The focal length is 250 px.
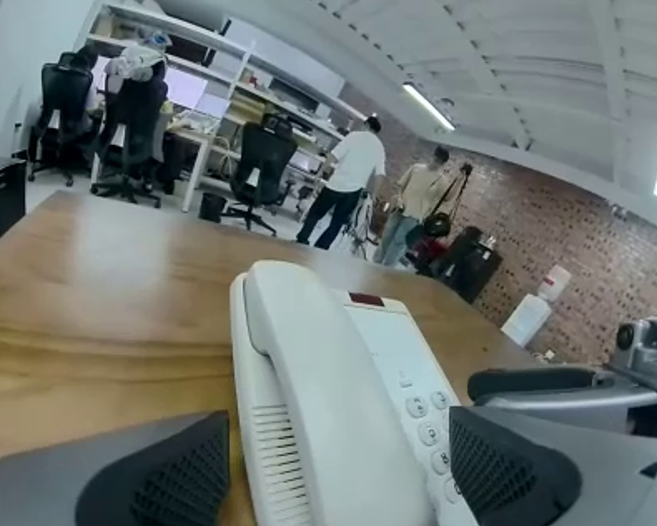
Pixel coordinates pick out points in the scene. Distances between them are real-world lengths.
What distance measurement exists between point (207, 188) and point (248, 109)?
43.92 inches

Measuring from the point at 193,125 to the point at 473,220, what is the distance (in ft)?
12.404

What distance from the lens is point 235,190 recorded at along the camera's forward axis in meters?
2.177

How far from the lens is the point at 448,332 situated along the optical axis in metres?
0.449

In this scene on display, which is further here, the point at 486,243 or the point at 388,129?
the point at 388,129

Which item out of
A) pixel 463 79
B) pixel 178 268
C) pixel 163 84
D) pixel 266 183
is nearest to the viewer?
pixel 178 268

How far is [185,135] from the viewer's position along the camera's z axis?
190.2 centimetres

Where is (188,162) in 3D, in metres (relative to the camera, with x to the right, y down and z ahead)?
(-1.683, -1.227, 2.764)

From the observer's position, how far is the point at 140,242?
0.855ft

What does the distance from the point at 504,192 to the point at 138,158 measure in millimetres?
4267

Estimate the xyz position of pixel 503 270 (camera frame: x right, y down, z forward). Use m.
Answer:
(2.379, 0.071, 2.987)

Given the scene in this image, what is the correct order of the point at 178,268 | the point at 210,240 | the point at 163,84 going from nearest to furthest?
the point at 178,268 → the point at 210,240 → the point at 163,84

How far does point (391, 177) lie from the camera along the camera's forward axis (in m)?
5.063

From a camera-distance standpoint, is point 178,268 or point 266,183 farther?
point 266,183

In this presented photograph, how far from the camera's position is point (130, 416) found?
0.108 m

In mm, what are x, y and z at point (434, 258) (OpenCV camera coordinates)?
(1333, -65, 2995)

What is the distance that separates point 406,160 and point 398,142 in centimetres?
61.7

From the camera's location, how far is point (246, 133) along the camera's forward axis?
1998 millimetres

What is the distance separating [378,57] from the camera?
10.218ft

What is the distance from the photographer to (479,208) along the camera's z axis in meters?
3.440

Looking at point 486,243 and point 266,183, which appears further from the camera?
point 486,243

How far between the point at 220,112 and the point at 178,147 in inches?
32.15

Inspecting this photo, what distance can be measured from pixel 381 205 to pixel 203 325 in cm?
520.5
